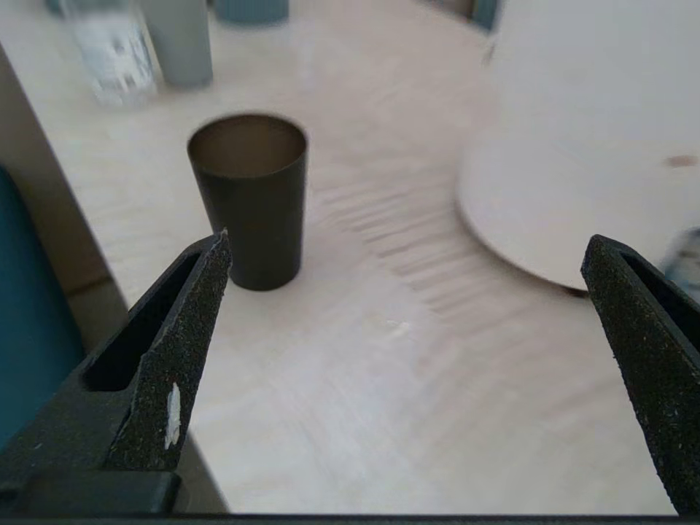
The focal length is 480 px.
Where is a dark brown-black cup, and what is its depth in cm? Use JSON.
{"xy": [250, 195], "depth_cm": 29.8}
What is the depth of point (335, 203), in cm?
45.5
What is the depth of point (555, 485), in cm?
27.9
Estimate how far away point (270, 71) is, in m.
0.649
